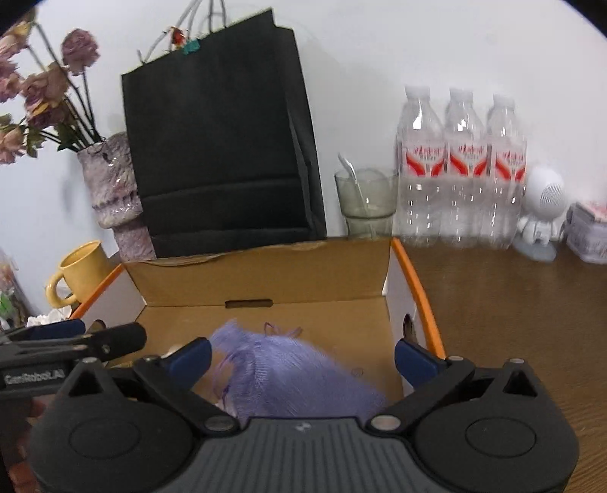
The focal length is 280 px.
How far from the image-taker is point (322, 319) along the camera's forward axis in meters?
0.286

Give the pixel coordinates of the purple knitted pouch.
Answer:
[288, 375]

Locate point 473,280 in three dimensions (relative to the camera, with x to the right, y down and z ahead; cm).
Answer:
(20.8, 0.9, 30.3)

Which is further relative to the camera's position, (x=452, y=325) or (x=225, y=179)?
(x=225, y=179)

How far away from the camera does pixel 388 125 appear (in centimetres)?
34.6

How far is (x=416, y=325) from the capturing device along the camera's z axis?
7.36 inches

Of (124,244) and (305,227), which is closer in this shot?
(305,227)

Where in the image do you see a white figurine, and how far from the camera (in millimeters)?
[542,212], 289 millimeters

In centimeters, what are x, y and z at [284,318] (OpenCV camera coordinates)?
(-2.2, 4.8, 29.5)

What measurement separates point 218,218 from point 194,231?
48mm

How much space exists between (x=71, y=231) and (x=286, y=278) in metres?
0.741

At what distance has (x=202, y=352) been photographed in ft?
0.397

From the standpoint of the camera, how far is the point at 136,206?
389 mm

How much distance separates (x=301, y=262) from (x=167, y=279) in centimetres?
16.7

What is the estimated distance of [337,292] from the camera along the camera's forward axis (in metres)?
0.302

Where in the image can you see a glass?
(366,200)

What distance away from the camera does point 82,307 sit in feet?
0.765

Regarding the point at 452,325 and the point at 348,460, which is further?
the point at 452,325

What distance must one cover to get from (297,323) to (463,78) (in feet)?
1.291

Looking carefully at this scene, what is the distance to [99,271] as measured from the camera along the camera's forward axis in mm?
384
